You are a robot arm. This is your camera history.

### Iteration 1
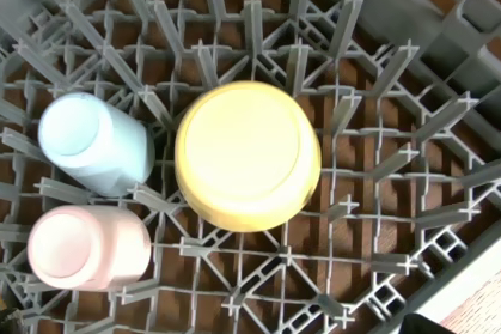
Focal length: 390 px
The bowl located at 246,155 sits 275 millimeters from the camera.

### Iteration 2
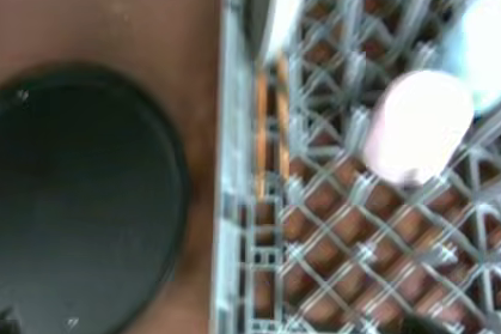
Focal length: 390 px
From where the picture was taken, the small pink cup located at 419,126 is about 277 millimeters away.
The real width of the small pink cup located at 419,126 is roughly 65 millimeters.
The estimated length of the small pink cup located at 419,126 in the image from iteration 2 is 101 millimeters.
